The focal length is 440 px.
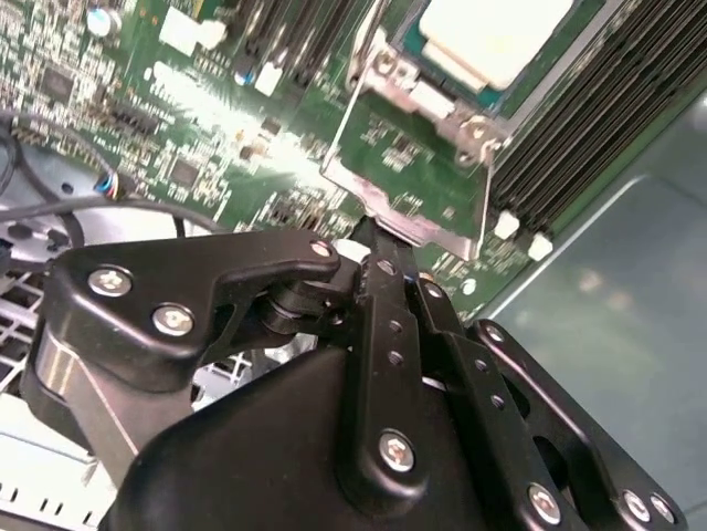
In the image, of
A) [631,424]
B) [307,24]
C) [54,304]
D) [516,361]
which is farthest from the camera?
[631,424]

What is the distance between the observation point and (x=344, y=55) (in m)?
0.169

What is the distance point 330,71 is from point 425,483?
0.155m

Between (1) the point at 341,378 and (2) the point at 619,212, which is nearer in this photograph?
(1) the point at 341,378

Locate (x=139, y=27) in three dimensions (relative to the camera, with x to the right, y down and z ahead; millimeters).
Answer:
(-80, -90, 164)

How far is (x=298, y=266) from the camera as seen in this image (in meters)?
0.102

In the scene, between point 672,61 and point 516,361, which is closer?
point 516,361

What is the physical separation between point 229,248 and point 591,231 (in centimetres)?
16.8

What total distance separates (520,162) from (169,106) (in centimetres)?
14.9

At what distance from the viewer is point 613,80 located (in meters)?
0.171

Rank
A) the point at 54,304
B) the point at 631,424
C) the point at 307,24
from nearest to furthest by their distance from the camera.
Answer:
1. the point at 54,304
2. the point at 307,24
3. the point at 631,424

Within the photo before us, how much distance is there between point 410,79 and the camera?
0.168 metres

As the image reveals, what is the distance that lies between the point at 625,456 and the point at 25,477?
221 millimetres

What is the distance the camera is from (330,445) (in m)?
0.066

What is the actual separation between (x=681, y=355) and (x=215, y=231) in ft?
0.870

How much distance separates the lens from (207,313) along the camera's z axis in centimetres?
7.4

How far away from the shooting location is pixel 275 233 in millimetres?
109

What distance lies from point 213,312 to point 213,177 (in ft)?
0.443

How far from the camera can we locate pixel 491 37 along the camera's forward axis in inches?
6.20

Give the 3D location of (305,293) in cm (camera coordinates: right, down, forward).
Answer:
(-1.1, 0.7, 10.6)

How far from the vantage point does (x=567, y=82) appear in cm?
17.2

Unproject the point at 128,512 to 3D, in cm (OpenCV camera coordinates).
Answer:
(-2.5, 2.8, 4.8)

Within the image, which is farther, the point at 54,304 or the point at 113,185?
the point at 113,185
